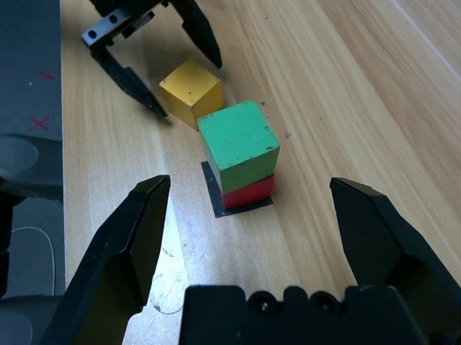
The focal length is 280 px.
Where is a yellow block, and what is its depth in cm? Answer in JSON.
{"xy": [192, 91], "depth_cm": 25.0}
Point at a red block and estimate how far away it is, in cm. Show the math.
Pixel: (260, 190)
Edge pixels: (224, 204), (273, 184)
Span in the image = √((273 - 224)² + (204 - 184)²) = 53 px
True span ≈ 4.2 cm
Depth = focal length × true span / span in the image = 280 × 4.2 / 53 = 22.2 cm
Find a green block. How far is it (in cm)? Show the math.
Pixel: (240, 143)
Edge pixels: (226, 108), (255, 181)
Span in the image = √((255 - 226)² + (181 - 108)²) = 79 px
True span ≈ 5.5 cm
Depth = focal length × true span / span in the image = 280 × 5.5 / 79 = 19.5 cm
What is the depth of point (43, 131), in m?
1.165
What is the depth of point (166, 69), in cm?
31.6
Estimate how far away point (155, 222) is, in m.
0.106
